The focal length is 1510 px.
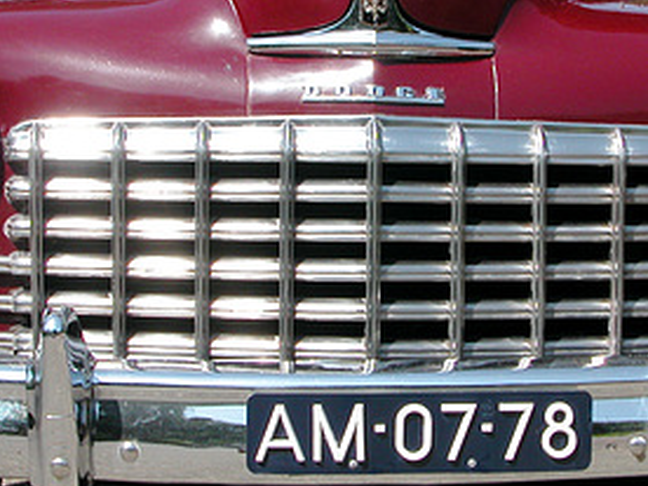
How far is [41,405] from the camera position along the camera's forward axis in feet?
8.26

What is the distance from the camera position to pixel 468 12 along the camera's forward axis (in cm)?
290

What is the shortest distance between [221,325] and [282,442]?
294mm

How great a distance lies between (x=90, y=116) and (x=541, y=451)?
1.01 metres

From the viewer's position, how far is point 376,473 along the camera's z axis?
8.36 ft

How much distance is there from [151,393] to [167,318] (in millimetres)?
247

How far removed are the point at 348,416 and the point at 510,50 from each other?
81cm

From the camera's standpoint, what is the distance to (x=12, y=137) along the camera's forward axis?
2756 millimetres

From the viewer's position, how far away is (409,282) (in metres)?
2.69

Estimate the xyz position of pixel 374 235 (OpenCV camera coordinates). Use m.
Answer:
(0.09, -0.01, 2.64)

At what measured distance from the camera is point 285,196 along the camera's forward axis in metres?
2.64

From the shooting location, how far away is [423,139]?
266 centimetres

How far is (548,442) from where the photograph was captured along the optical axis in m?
2.56

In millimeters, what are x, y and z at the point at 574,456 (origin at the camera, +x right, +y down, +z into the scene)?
(423, 360, 2571)

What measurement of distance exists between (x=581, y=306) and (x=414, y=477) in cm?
46

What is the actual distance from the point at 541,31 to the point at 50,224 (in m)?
1.01

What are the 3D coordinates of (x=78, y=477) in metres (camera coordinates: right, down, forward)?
(-0.40, 0.39, 2.54)

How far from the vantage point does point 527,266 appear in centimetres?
272
